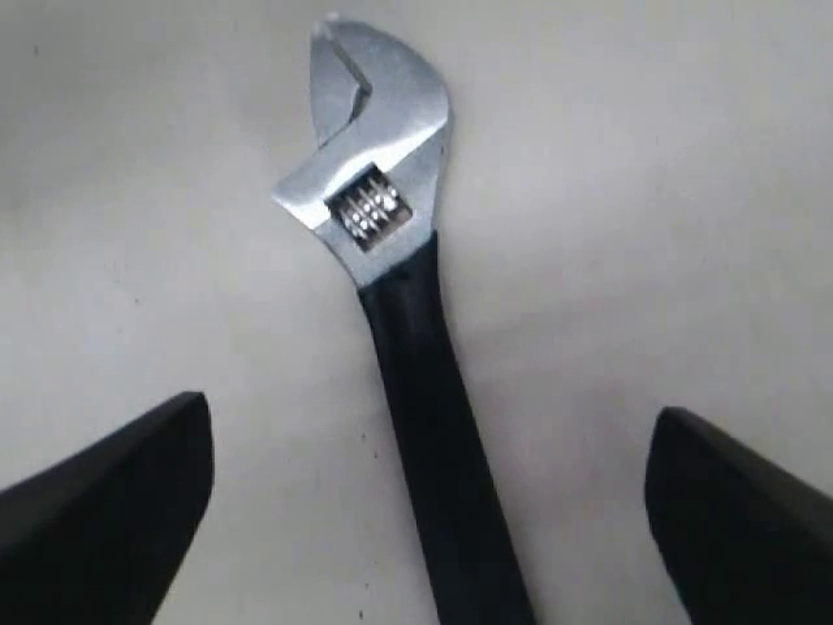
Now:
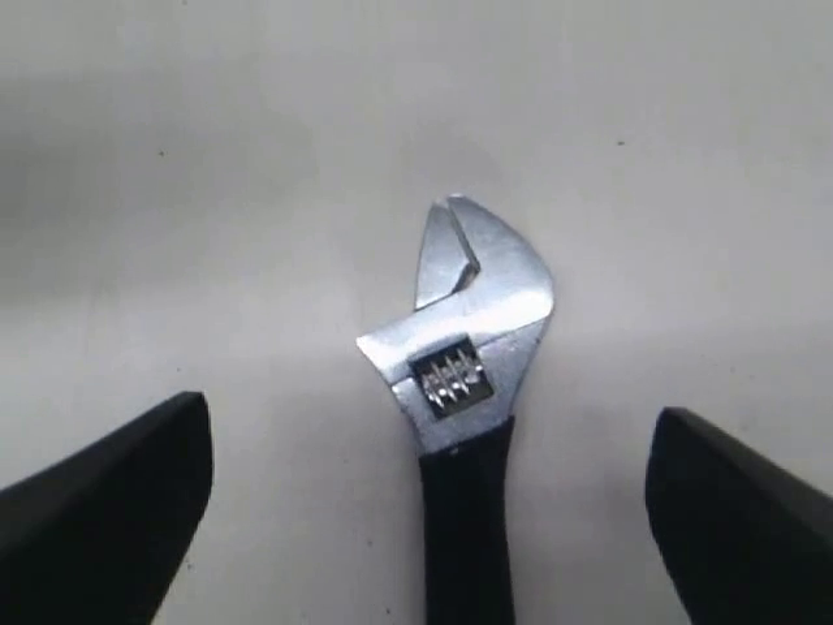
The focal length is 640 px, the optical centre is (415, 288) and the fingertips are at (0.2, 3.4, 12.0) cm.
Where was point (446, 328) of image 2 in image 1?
[352, 159]
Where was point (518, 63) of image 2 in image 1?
out of view
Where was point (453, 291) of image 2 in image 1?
[350, 119]
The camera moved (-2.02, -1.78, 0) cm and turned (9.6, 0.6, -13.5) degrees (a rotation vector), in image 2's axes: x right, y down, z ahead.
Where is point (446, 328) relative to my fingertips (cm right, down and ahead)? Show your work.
Match in image 1: (352, 159)
Lens distortion: small
Corrected for the turn = (352, 159) rotated by (-9.6, -0.6, 13.5) degrees = (365, 255)
Disparity in x = 365 - 446 = -81 px
Pixels from centre = 365 - 415 = -50 px
Depth = (focal length * move right - pixels from centre * move ahead) / disparity = (640 * (-2.02) - (-50) * 0) / (-81) = (-1292.8 - 0) / (-81) = -1292.8 / (-81) = 16.0 cm
Right of the camera = (x - centre x) * depth / focal length = (446 - 415) * 16.0 / 640 = 0.8 cm
Down from the camera = (y - centre y) * depth / focal length = (328 - 288) * 16.0 / 640 = 1.0 cm
From the fingertips = (right, down, depth) - fingertips = (0.8, 1.0, 16.0) - (0.2, 3.4, 12.0) = (0.6, -2.4, 4.0) cm
If I closed now, would that point be between the fingertips? no
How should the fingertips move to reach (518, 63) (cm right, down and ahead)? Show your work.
Match in image 1: out of view, so can't triangulate
Depth: about 17.1 cm
Right of the camera = (x - centre x) * depth / focal length = (518 - 415) * 17.1 / 640 = 2.8 cm
Down from the camera = (y - centre y) * depth / focal length = (63 - 288) * 17.1 / 640 = -6.0 cm
From the fingertips = (right, down, depth) - fingertips = (2.8, -6.0, 17.1) - (0.2, 3.4, 12.0) = (2.6, -9.4, 5.1) cm
If I closed now, would that point be between the fingertips? no
